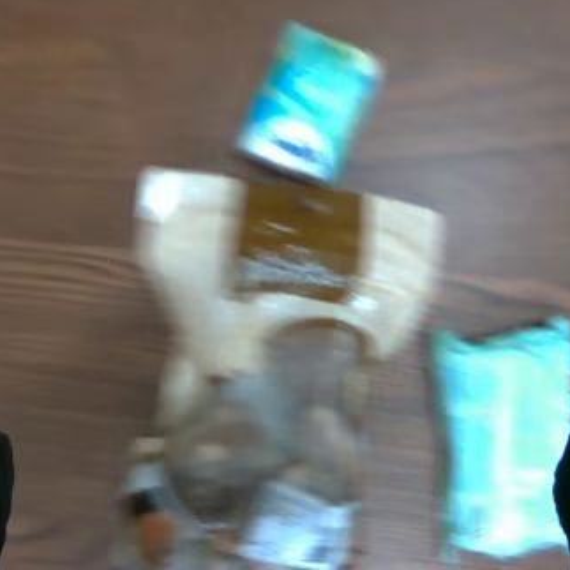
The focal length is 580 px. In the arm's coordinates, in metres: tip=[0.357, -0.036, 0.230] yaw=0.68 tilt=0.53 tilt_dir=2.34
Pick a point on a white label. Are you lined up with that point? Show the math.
White label: at (299, 532)
Going straight down, the gripper lands at: (296, 346)
Offset right in the image ≈ 0.002 m
Offset up in the image ≈ -0.093 m
Image right, in the arm's axes = (cos(yaw), sin(yaw)) = (cos(0.68), sin(0.68)) = (0.778, 0.629)
Image up, in the arm's axes = (-sin(yaw), cos(yaw)) = (-0.629, 0.778)
Move = offset right × image right + offset up × image up = 0.002 × (0.778, 0.629) + (-0.093) × (-0.629, 0.778) = (0.060, -0.071) m
New position = tip + move = (0.357, -0.036) + (0.060, -0.071) = (0.417, -0.107) m
Distance to move = √(0.060² + (-0.071)²) = 0.093 m
Lined up (within 0.02 m)? 0.093 ≥ 0.02, so no
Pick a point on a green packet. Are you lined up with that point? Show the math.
Green packet: at (325, 75)
Going straight down, the gripper lands at: (296, 346)
Offset right in the image ≈ 0.014 m
Offset up in the image ≈ 0.142 m
Image right, in the arm's axes = (cos(yaw), sin(yaw)) = (cos(0.68), sin(0.68)) = (0.778, 0.629)
Image up, in the arm's axes = (-sin(yaw), cos(yaw)) = (-0.629, 0.778)
Move = offset right × image right + offset up × image up = 0.014 × (0.778, 0.629) + 0.142 × (-0.629, 0.778) = (-0.078, 0.119) m
New position = tip + move = (0.357, -0.036) + (-0.078, 0.119) = (0.279, 0.083) m
Distance to move = √((-0.078)² + 0.119²) = 0.142 m
Lined up (within 0.02 m)? 0.142 ≥ 0.02, so no
